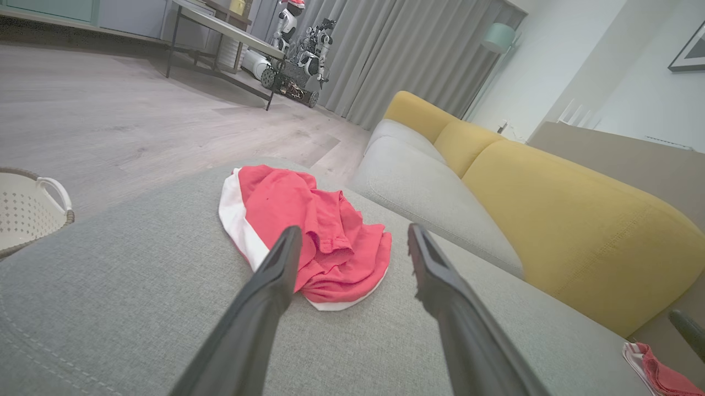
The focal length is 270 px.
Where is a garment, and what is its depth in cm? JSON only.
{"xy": [272, 199], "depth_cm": 30.3}
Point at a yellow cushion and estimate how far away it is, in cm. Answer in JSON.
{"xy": [610, 248], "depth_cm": 65.1}
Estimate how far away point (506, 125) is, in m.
2.23
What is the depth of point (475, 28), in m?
3.24
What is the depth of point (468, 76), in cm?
345.1
